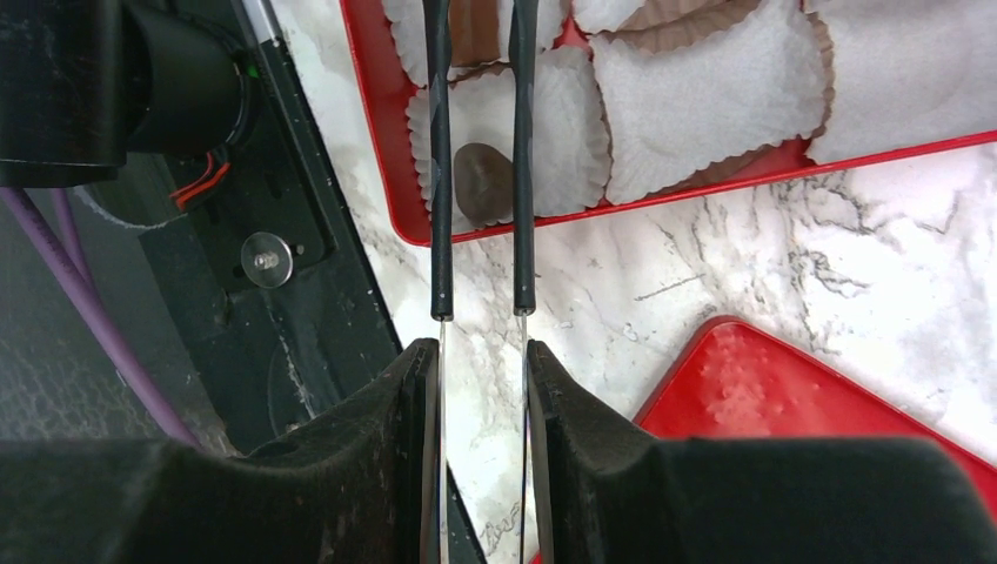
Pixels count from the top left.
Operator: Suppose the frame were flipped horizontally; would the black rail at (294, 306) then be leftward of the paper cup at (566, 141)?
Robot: No.
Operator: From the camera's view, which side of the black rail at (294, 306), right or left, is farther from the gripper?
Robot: Left.
